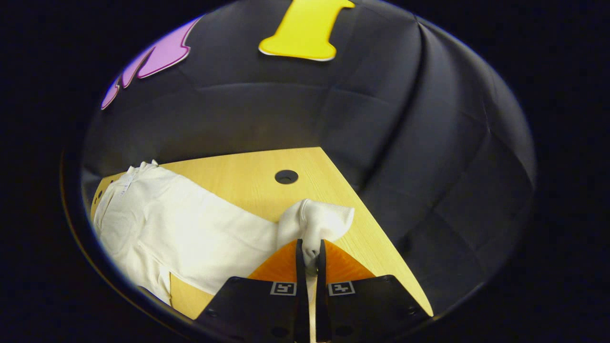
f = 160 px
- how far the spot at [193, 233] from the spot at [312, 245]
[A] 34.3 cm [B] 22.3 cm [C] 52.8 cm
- B
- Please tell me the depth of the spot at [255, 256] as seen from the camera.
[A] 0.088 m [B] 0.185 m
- B
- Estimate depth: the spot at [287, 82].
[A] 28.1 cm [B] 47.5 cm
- A
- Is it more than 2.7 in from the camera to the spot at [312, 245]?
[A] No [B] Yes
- B
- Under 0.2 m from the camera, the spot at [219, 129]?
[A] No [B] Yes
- A
